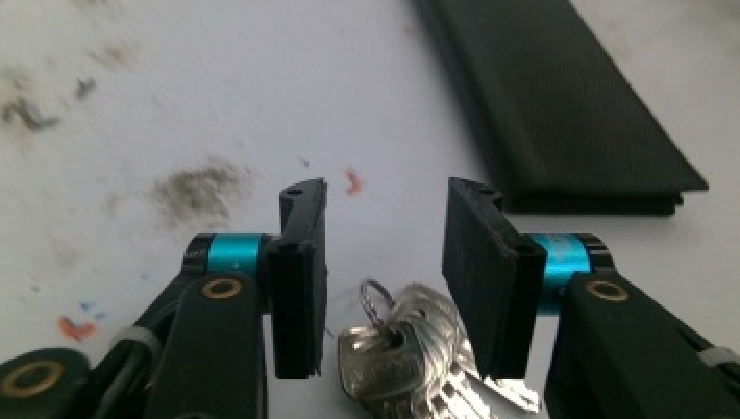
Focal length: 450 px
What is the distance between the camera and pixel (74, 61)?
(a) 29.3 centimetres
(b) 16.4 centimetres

(b)

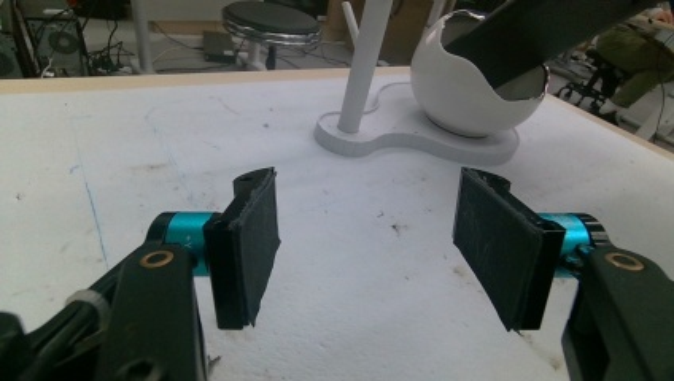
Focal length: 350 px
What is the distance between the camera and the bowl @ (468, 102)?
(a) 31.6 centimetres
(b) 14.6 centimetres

(a)

